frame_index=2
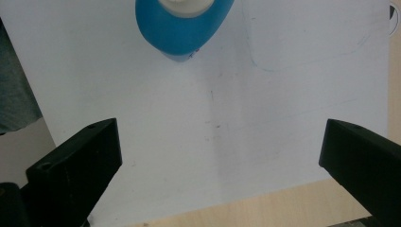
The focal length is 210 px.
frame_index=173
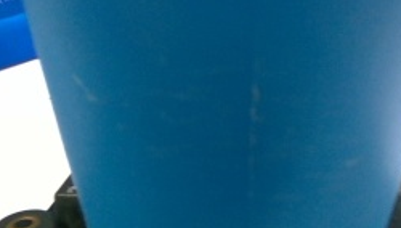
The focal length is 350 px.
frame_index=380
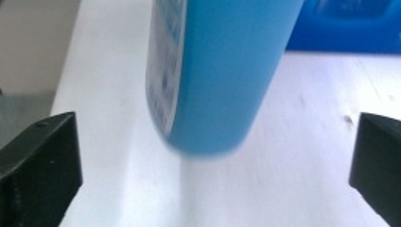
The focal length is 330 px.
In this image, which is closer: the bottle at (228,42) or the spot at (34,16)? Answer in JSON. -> {"value": "bottle at (228,42)"}
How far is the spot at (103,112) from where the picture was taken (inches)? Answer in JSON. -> {"value_in": 11.1}
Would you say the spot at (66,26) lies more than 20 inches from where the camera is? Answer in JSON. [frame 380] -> {"value": true}
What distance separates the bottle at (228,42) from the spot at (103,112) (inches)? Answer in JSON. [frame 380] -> {"value_in": 7.9}
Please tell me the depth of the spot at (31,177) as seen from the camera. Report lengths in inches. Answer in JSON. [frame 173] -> {"value_in": 8.0}
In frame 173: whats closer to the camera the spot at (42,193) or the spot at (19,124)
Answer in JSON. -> {"value": "spot at (42,193)"}
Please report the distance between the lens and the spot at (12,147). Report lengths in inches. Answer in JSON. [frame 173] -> {"value_in": 9.0}
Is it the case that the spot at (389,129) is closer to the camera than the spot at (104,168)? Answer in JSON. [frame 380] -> {"value": true}
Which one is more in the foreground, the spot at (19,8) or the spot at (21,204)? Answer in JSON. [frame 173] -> {"value": "spot at (21,204)"}
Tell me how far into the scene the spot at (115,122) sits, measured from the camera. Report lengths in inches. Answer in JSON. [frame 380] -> {"value_in": 10.9}
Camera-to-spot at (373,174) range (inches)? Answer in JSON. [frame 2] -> {"value_in": 2.7}
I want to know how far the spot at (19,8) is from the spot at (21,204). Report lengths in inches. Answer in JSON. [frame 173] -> {"value_in": 8.1}
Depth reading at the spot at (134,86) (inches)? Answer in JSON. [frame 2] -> {"value_in": 11.1}
